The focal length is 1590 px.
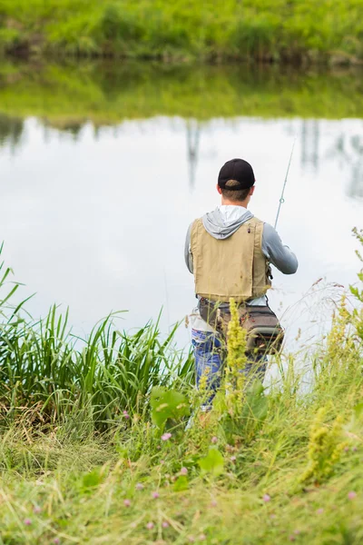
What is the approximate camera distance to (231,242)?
6363mm

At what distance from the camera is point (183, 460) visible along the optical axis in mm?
5609

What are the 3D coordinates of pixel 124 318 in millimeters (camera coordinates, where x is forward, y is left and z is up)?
(11695, 417, -337)

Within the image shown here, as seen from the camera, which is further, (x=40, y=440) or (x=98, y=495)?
(x=40, y=440)

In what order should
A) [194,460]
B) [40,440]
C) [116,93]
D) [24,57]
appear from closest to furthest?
[194,460] < [40,440] < [116,93] < [24,57]

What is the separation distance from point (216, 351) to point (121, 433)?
0.87 meters

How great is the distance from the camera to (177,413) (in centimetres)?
598

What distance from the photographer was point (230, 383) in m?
5.93

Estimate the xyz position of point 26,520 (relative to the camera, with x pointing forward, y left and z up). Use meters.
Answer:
(4.41, 0.43, -0.69)

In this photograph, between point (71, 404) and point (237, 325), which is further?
point (71, 404)

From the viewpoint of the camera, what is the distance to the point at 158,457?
19.9 ft

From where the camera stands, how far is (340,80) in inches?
1484

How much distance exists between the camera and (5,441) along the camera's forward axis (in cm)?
689

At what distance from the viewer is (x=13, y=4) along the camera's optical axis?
4834 centimetres

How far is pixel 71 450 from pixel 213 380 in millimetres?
767

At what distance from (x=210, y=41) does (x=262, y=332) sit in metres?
38.9

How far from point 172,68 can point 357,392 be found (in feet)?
124

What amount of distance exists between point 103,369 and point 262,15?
36923 mm

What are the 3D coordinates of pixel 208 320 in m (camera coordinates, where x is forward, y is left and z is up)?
(6.45, -0.11, -0.19)

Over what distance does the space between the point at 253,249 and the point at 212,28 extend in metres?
38.8

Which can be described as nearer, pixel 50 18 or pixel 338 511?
pixel 338 511

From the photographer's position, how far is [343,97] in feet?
107

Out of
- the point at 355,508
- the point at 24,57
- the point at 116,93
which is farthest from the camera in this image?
the point at 24,57
